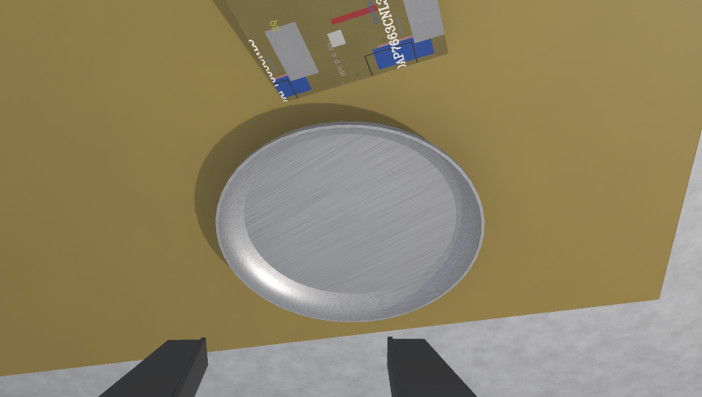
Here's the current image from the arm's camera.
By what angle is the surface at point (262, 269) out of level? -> ~31°.
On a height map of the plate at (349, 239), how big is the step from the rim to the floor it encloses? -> ~1.5 centimeters.
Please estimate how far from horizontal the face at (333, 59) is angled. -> ~15°.
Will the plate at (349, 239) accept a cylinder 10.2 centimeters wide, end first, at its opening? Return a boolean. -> True
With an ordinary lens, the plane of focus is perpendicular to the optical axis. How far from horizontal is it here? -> ~39°.
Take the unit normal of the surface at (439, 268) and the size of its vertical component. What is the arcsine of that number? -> ~59°.
